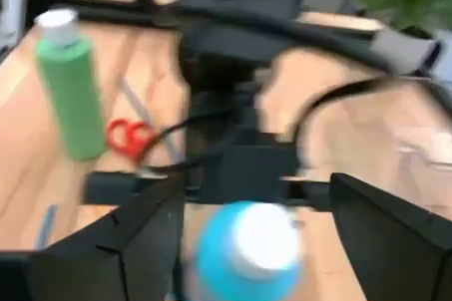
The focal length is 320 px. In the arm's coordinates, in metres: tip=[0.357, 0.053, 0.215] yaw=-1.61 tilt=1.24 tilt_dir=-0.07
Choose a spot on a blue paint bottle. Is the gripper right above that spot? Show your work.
Blue paint bottle: pixel (246, 274)
Where the gripper would land: (243, 233)
Gap right in the image ≈ 0.002 m
Gap up in the image ≈ -0.012 m
Image right, in the arm's axes = (cos(yaw), sin(yaw)) = (cos(-1.61), sin(-1.61)) = (-0.039, -0.999)
Image up, in the arm's axes = (-sin(yaw), cos(yaw)) = (0.999, -0.039)
Move = gap right × image right + gap up × image up = 0.002 × (-0.039, -0.999) + (-0.012) × (0.999, -0.039) = (-0.012, -0.002) m
New position = tip + move = (0.357, 0.053) + (-0.012, -0.002) = (0.345, 0.051) m
Distance to move = √((-0.012)² + (-0.002)²) = 0.012 m
Lined up (within 0.02 m)? 0.012 < 0.02, so yes
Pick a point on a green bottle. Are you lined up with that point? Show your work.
Green bottle: pixel (65, 49)
Where the gripper would land: (243, 233)
Gap right in the image ≈ -0.150 m
Gap up in the image ≈ 0.193 m
Image right, in the arm's axes = (cos(yaw), sin(yaw)) = (cos(-1.61), sin(-1.61)) = (-0.039, -0.999)
Image up, in the arm's axes = (-sin(yaw), cos(yaw)) = (0.999, -0.039)
Move = gap right × image right + gap up × image up = -0.150 × (-0.039, -0.999) + 0.193 × (0.999, -0.039) = (0.199, 0.142) m
New position = tip + move = (0.357, 0.053) + (0.199, 0.142) = (0.556, 0.195) m
Distance to move = √(0.199² + 0.142²) = 0.244 m
Lined up (within 0.02 m)? 0.244 ≥ 0.02, so no
